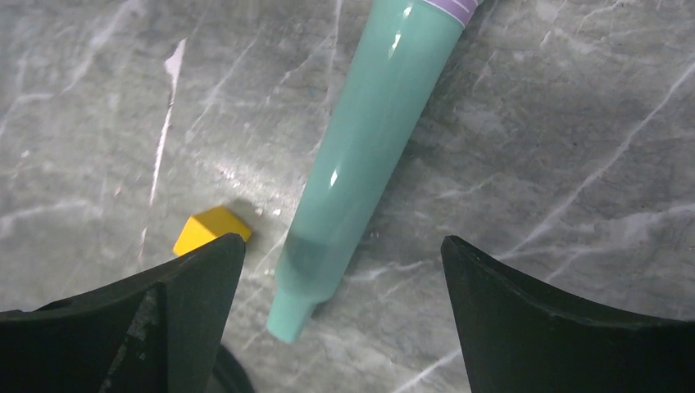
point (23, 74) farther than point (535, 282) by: 13 cm.
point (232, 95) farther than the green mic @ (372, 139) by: 5 cm.
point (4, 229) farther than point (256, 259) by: 5 cm.
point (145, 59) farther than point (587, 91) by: 5 cm.
